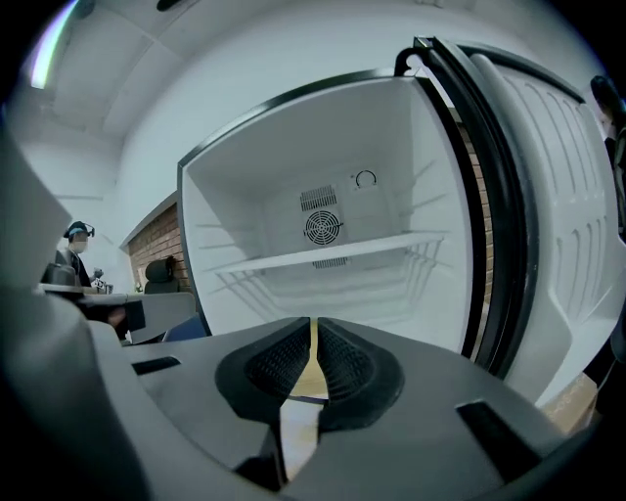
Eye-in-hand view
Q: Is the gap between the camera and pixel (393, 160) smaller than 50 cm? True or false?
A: True
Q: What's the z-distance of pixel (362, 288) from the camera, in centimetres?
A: 35.4 cm
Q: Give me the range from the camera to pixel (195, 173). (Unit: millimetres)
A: 212 mm
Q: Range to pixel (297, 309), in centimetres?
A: 40.9 cm
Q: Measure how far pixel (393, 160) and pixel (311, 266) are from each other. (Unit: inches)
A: 12.0 in
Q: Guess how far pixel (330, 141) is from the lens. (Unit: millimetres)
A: 228 mm
